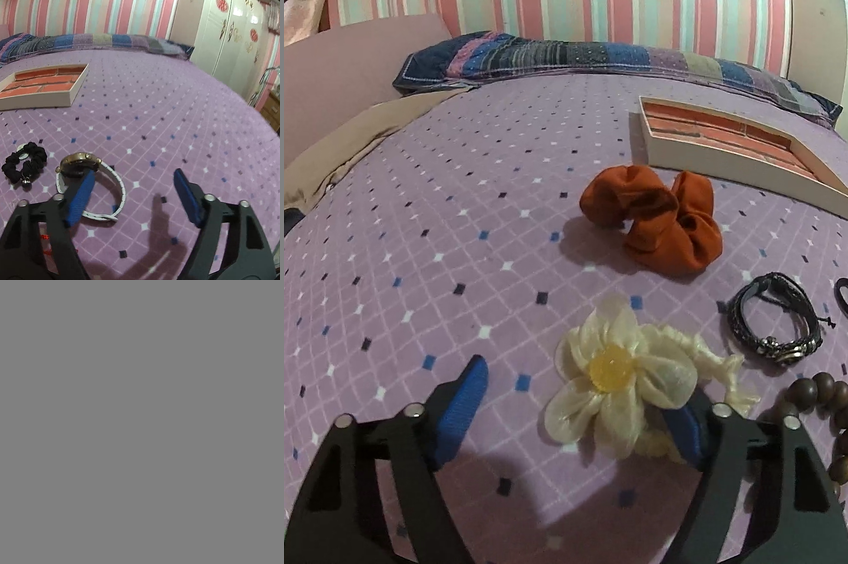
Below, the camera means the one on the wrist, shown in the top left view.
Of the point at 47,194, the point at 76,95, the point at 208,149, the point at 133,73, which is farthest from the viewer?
the point at 133,73

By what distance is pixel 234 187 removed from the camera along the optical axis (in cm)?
16.2

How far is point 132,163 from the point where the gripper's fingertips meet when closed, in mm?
40

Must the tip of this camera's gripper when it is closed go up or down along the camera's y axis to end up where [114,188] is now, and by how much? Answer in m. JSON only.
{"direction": "down", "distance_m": 0.020}

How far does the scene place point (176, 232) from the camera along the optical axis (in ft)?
0.369

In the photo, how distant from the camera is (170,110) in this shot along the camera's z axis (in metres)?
0.295

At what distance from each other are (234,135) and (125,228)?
318 millimetres

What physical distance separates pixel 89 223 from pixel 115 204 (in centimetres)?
3.4

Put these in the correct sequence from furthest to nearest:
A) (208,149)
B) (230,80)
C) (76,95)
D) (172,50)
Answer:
1. (230,80)
2. (172,50)
3. (76,95)
4. (208,149)

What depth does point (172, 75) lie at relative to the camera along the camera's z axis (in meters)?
0.549

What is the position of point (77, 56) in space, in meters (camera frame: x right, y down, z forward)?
(-0.347, -0.471, 0.583)

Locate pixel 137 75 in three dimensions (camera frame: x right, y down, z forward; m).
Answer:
(-0.007, -0.236, 0.447)

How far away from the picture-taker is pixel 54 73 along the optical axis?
0.361 meters

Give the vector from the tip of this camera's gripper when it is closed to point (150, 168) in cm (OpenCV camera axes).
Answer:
(1.9, 0.3, 3.9)

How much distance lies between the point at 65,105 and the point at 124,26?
167.3cm

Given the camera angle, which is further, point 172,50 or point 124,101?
point 172,50

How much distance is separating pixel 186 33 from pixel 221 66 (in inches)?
23.55

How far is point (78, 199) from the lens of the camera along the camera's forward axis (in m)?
0.074

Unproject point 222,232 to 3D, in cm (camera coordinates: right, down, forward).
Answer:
(10.6, 11.7, 11.3)

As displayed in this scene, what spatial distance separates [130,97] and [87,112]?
0.121 meters

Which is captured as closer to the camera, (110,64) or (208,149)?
(208,149)

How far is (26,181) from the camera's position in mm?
102

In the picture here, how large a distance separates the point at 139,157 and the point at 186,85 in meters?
0.424

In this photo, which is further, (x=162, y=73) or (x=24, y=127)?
(x=162, y=73)

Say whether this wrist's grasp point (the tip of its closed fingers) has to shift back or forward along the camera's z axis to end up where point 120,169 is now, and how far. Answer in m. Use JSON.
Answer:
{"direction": "forward", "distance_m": 0.030}

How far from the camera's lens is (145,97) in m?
0.324

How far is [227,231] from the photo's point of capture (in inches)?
4.47
